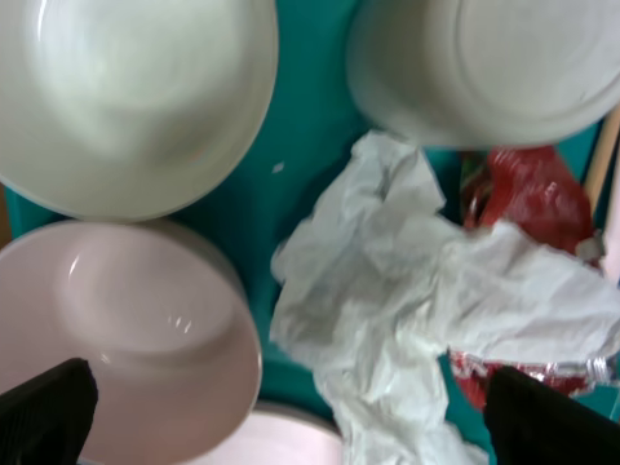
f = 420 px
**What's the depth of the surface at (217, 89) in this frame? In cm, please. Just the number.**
17.5

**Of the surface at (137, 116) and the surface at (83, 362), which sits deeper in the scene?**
surface at (137, 116)

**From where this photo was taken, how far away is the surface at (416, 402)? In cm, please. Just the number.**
19.3

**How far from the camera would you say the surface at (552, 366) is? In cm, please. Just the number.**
19.4

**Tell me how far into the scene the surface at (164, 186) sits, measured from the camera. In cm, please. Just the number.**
16.4

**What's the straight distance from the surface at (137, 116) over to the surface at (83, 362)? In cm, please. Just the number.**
12.4

